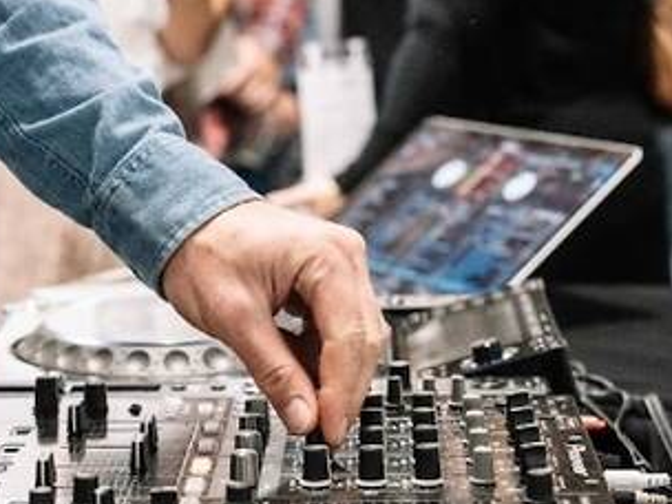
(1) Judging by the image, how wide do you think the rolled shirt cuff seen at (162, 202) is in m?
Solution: 0.11
